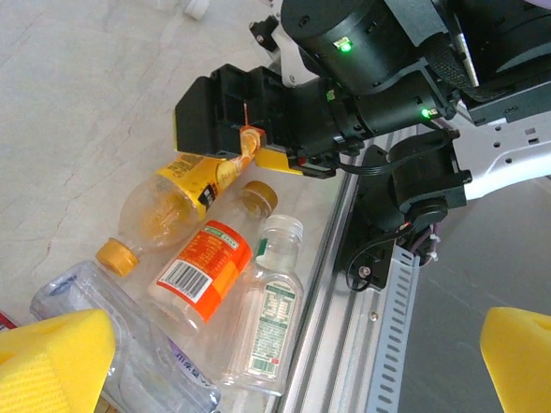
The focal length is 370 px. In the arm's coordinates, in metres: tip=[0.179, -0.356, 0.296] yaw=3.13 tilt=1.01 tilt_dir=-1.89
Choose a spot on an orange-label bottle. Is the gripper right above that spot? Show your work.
Orange-label bottle: pixel (202, 273)
Spot straight below the gripper: (163, 362)
Error right in the image ≈ 0.019 m
Error up in the image ≈ 0.066 m
Image right, in the arm's axes = (cos(yaw), sin(yaw)) = (cos(3.13), sin(3.13)) = (-1.000, 0.012)
Image up, in the arm's axes = (-sin(yaw), cos(yaw)) = (-0.012, -1.000)
Move = error right * image right + error up * image up = 0.019 * (-1.000, 0.012) + 0.066 * (-0.012, -1.000) = (-0.020, -0.066) m
New position = tip + move = (0.179, -0.356) + (-0.020, -0.066) = (0.159, -0.422) m
Length of the move = sqrt((-0.020)^2 + (-0.066)^2) = 0.069 m
Lined up (within 0.02 m)? 0.069 >= 0.02, so no
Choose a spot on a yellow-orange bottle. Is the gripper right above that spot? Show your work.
Yellow-orange bottle: pixel (166, 206)
Spot straight below the gripper: (163, 362)
Error right in the image ≈ -0.015 m
Error up in the image ≈ 0.126 m
Image right, in the arm's axes = (cos(yaw), sin(yaw)) = (cos(3.13), sin(3.13)) = (-1.000, 0.012)
Image up, in the arm's axes = (-sin(yaw), cos(yaw)) = (-0.012, -1.000)
Move = error right * image right + error up * image up = -0.015 * (-1.000, 0.012) + 0.126 * (-0.012, -1.000) = (0.013, -0.126) m
New position = tip + move = (0.179, -0.356) + (0.013, -0.126) = (0.192, -0.482) m
Length of the move = sqrt(0.013^2 + (-0.126)^2) = 0.127 m
Lined up (within 0.02 m)? 0.127 >= 0.02, so no
